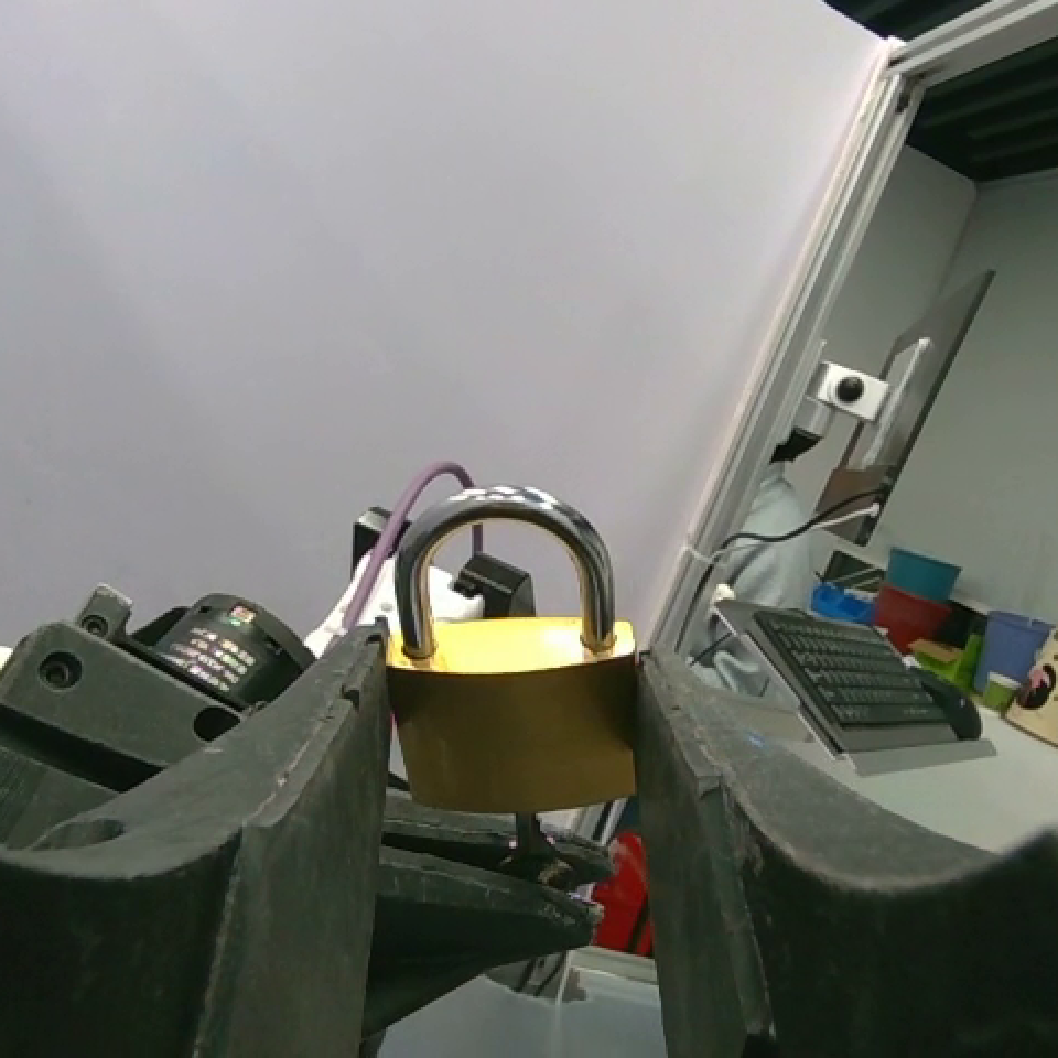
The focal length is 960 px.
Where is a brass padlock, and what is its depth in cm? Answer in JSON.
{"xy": [508, 684], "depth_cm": 12.7}
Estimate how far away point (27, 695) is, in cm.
18.3
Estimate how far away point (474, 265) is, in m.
0.790
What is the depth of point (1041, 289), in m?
3.335
